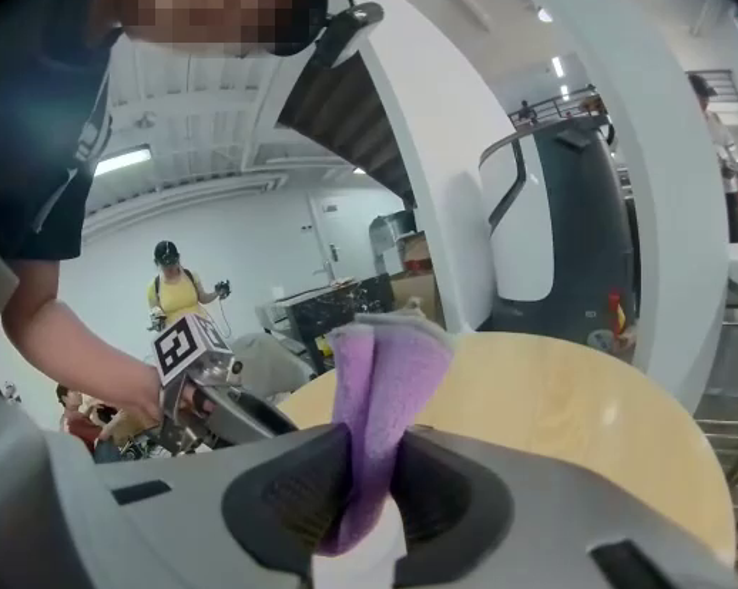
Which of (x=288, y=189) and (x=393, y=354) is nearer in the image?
(x=393, y=354)

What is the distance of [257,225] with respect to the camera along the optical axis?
324.5 centimetres

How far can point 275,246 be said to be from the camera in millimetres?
3402

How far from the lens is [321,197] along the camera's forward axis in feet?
12.841

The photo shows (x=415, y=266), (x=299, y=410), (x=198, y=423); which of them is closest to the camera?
(x=198, y=423)

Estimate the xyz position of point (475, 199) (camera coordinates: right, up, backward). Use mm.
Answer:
(653, 602, -1240)

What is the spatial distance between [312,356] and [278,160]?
2.995 metres

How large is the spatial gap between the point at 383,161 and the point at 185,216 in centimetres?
293.4

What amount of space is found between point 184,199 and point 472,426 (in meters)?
3.896

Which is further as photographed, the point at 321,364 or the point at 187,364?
the point at 321,364

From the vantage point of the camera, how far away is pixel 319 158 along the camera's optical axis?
307.7 centimetres

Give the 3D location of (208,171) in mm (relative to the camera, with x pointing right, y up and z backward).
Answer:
(-2319, 1880, -2586)

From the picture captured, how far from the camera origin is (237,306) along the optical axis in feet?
9.740

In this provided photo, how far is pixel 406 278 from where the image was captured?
1.228 meters

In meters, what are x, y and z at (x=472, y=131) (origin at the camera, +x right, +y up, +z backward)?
(0.769, 1.256, -1.382)

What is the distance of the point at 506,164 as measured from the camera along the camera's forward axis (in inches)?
33.41

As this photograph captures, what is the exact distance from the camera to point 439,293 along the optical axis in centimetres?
109.5

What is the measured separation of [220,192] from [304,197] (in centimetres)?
142.8

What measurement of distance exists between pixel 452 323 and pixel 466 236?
48.0 centimetres

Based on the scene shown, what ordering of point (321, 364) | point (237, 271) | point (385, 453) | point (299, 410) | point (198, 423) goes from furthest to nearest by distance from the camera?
point (237, 271)
point (321, 364)
point (299, 410)
point (198, 423)
point (385, 453)

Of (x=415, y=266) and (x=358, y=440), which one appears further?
(x=415, y=266)

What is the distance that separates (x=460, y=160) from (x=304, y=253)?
300.0 cm

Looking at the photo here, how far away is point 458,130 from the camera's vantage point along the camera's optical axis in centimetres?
123.2
